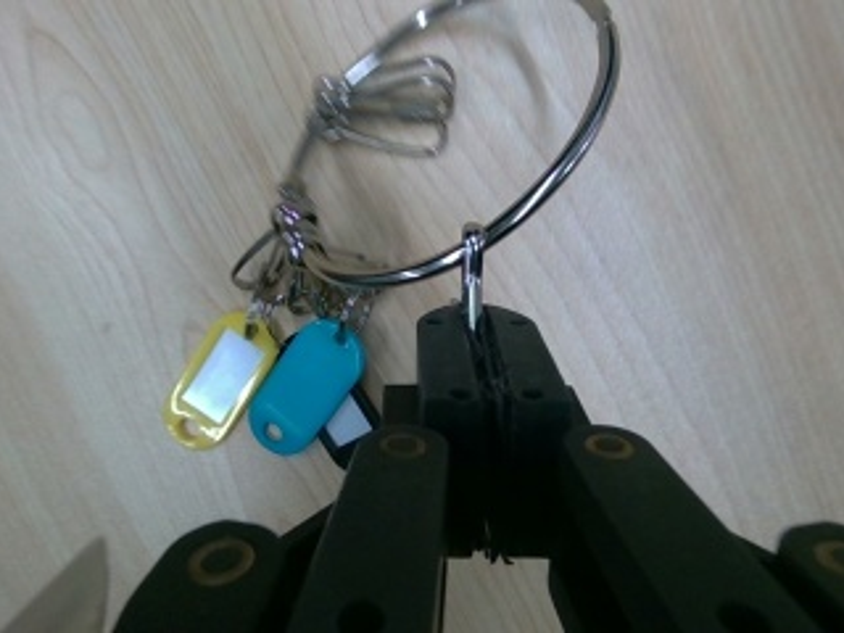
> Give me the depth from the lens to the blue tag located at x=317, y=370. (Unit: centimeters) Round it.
16 centimeters
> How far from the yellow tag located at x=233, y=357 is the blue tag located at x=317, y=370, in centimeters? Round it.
3 centimeters
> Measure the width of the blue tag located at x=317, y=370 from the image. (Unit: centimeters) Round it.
2 centimeters
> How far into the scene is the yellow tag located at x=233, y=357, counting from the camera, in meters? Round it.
0.17 meters
